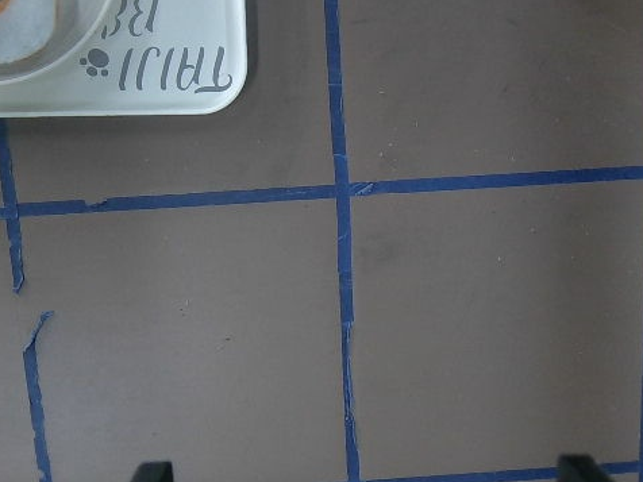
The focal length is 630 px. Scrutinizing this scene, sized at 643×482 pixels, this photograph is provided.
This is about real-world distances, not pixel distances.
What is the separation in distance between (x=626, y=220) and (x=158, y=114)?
35.6 centimetres

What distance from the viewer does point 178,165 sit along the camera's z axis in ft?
1.505

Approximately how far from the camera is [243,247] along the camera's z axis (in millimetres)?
470

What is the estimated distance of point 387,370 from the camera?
48.9cm

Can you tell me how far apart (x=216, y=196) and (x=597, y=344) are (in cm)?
31.6

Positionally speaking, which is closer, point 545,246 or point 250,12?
point 250,12

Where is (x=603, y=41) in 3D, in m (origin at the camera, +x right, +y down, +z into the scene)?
(0.203, -0.145, 0.457)

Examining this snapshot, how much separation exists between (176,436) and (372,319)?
179 mm

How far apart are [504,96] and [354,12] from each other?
124mm

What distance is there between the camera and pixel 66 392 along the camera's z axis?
479 millimetres

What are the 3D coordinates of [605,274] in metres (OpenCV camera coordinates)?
(0.218, 0.026, 0.484)

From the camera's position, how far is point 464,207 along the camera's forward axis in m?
0.472

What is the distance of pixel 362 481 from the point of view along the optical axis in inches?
19.78

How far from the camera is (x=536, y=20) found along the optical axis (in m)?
0.453

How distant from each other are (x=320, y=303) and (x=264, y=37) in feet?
0.653

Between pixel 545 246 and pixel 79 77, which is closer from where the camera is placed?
pixel 79 77

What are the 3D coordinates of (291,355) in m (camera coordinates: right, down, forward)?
(-0.023, 0.089, 0.484)

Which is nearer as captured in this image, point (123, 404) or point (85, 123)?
point (85, 123)

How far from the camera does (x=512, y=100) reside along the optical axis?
46.1 centimetres

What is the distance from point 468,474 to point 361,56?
337 millimetres

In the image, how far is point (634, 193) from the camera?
18.71 inches
